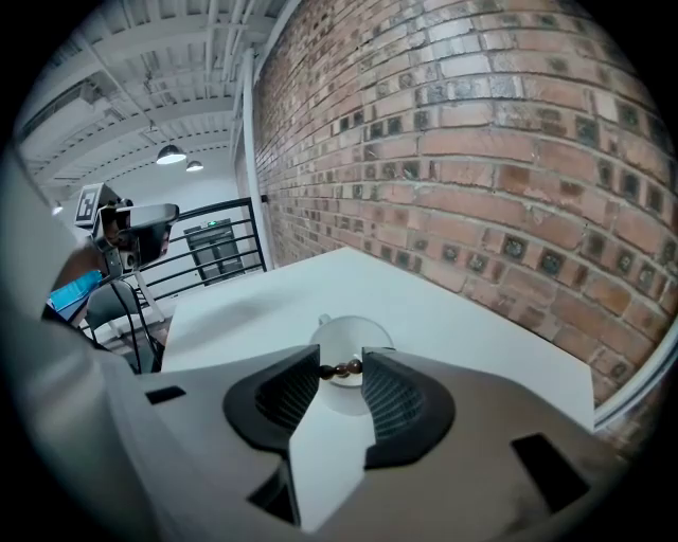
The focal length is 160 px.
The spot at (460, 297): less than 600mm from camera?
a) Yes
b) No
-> a
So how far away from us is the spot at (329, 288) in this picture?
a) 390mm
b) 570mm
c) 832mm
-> a
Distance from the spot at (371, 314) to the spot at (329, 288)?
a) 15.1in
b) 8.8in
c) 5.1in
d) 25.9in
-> c
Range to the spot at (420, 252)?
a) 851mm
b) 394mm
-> b
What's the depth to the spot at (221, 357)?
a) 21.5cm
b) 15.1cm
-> a
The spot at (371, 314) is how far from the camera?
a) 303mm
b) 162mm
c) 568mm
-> a
